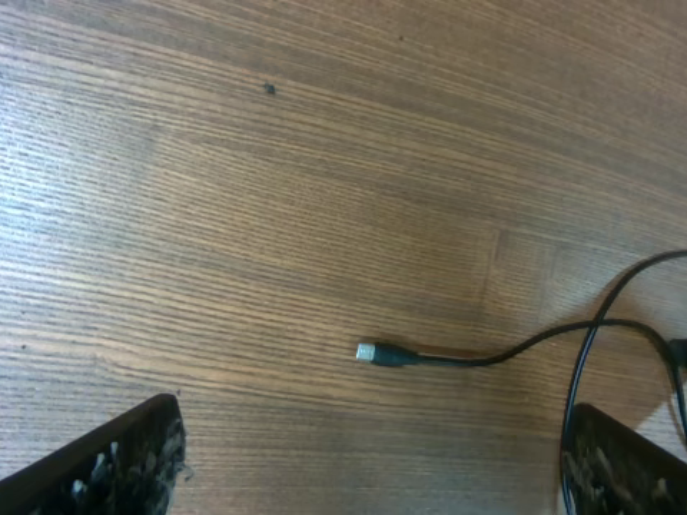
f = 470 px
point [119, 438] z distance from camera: 7.6 cm
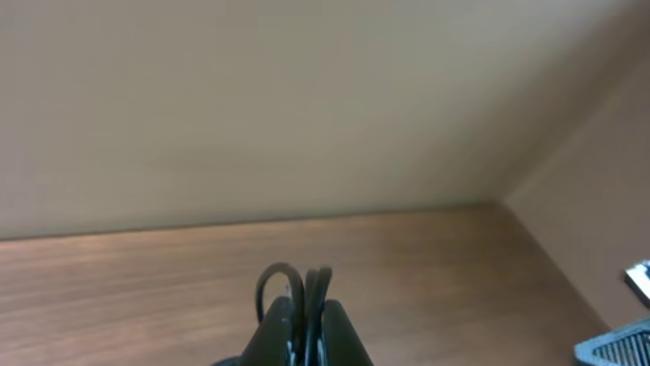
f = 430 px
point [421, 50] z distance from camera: 58.9 cm
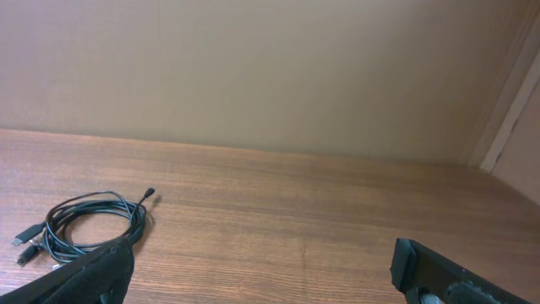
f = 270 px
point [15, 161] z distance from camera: 49.7 cm
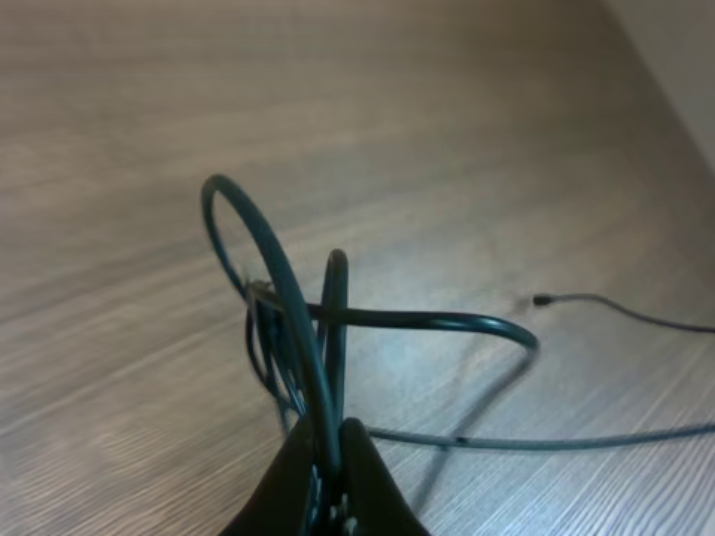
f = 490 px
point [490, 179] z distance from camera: 46.8 cm
